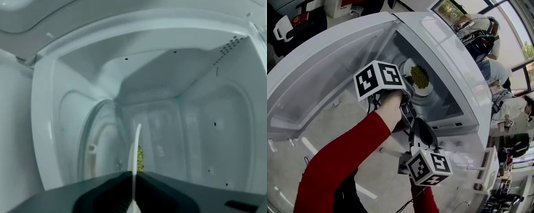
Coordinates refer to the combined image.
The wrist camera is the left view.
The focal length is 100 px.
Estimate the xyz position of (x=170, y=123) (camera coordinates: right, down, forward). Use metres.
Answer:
(0.104, 0.046, 0.275)

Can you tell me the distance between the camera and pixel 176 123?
0.274m

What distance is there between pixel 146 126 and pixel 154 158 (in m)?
0.099

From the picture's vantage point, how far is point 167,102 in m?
0.279

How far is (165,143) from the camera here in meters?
0.270

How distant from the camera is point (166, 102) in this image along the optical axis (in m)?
0.279

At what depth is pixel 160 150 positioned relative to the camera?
26.8 centimetres

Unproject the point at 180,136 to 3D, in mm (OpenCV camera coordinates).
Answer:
(136, 83, 269)

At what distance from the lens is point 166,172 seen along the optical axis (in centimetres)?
25.9

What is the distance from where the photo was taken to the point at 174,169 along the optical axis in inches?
10.19

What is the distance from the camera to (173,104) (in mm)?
277

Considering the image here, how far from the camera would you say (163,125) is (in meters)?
0.276

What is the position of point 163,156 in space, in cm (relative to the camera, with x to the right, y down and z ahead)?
(8.6, 14.3, 26.6)
